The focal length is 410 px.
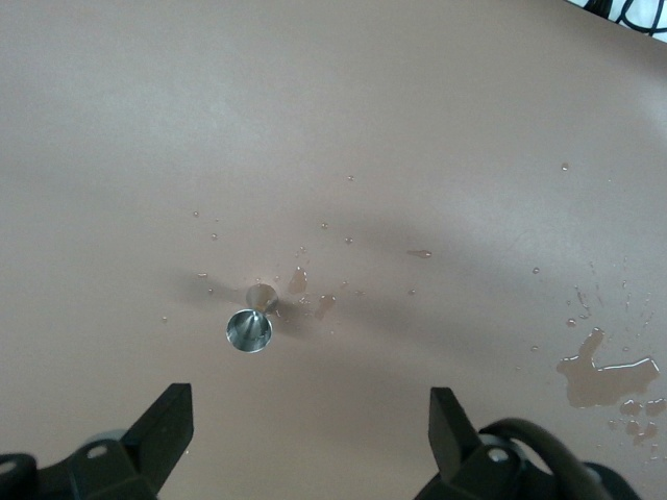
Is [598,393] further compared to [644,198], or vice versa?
[598,393]

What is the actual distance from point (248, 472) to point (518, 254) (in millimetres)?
495

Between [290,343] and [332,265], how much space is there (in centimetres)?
12.4

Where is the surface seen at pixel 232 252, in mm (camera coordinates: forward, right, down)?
(523, -134, -3)

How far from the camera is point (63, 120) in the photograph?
48.0 centimetres

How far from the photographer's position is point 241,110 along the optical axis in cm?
49.1

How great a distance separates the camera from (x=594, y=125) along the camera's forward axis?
0.519 metres

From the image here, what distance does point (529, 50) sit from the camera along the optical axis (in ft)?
1.628

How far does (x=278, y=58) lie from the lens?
48.1cm

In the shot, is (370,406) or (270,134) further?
(370,406)

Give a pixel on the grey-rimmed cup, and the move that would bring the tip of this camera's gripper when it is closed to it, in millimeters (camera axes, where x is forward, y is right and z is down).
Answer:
(249, 328), offset (265, -82, 17)

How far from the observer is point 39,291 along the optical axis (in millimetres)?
518

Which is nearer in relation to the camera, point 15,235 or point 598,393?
point 15,235

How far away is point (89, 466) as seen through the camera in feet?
0.324

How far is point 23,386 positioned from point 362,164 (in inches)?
21.38

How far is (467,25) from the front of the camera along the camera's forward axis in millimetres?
487

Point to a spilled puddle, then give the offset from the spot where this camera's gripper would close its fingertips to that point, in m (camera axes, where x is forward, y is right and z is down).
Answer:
[604, 373], offset (0.427, 0.407, 0.114)

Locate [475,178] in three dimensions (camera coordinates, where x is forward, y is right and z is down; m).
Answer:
(0.523, 0.181, -0.099)

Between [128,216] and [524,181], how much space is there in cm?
51.2
